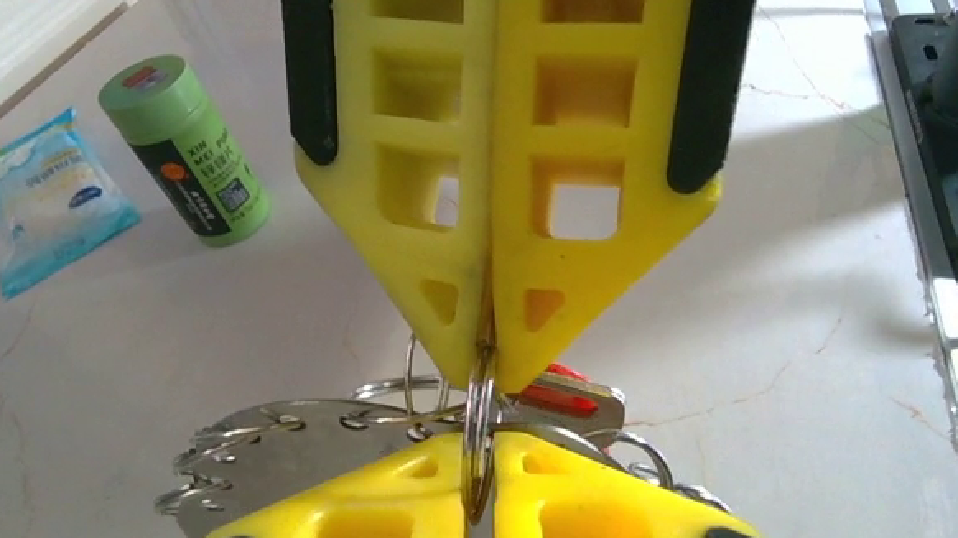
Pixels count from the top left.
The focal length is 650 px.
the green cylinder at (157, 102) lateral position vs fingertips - 16 cm to the left
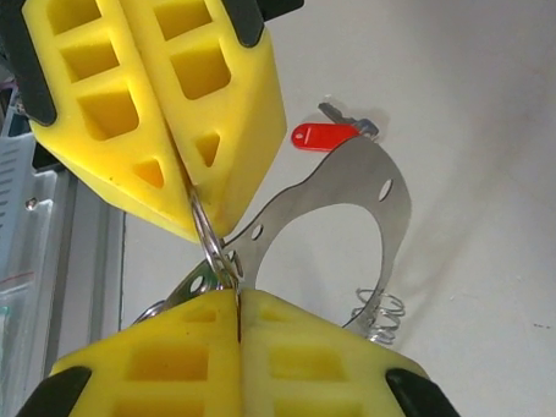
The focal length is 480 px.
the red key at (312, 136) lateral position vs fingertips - 5 cm to the right
